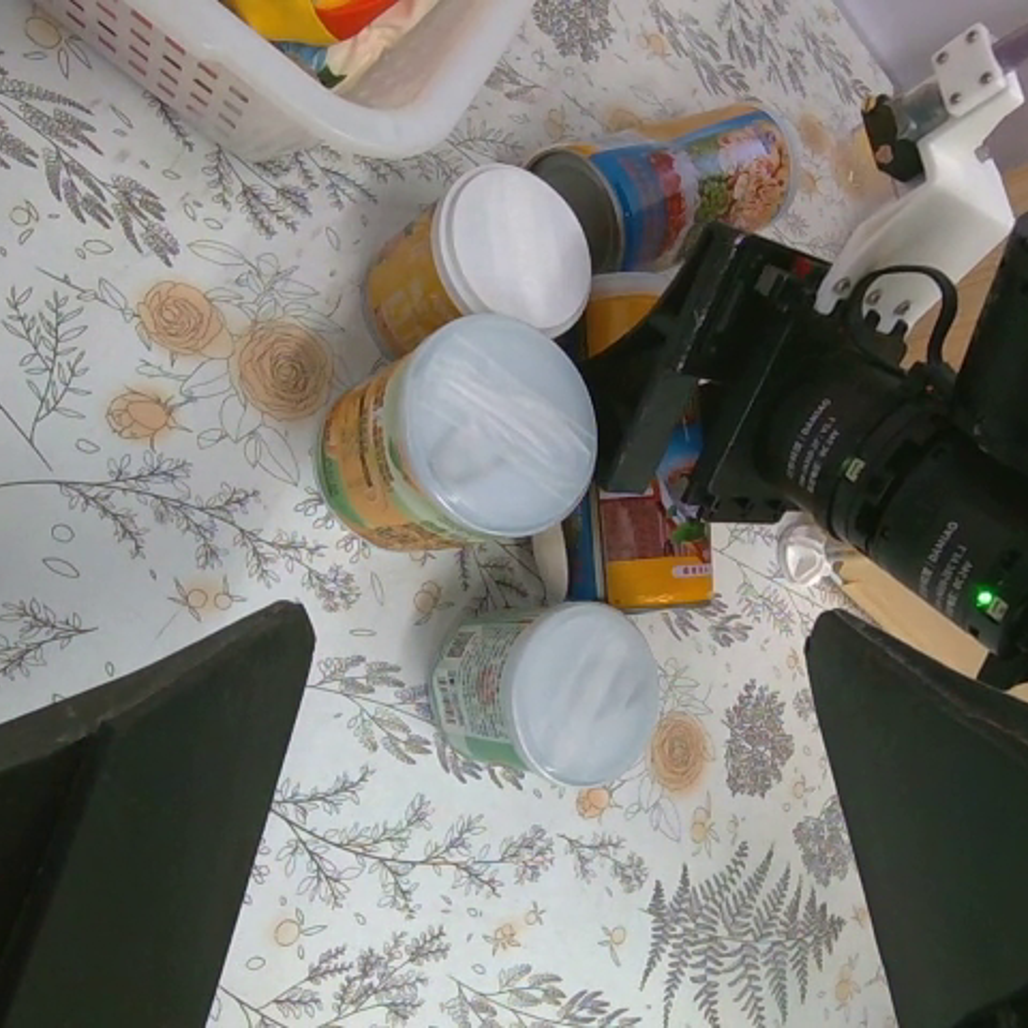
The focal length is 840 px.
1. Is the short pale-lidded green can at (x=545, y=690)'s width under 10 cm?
yep
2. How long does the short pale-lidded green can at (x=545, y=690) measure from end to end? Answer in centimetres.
9.2
